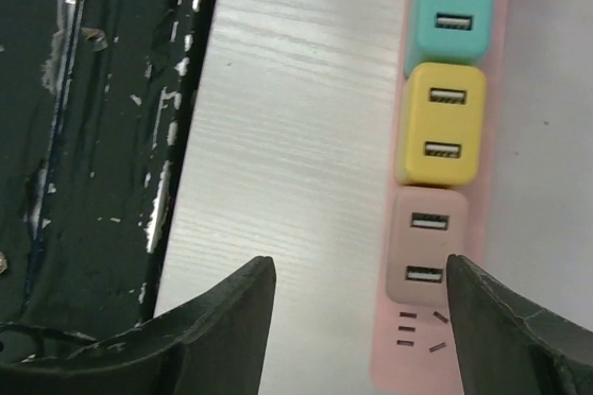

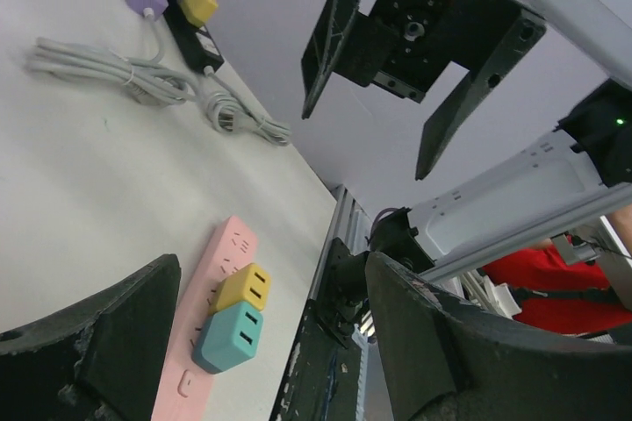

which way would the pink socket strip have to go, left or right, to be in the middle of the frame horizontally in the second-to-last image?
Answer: left
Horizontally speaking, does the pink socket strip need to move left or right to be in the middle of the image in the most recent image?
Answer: right
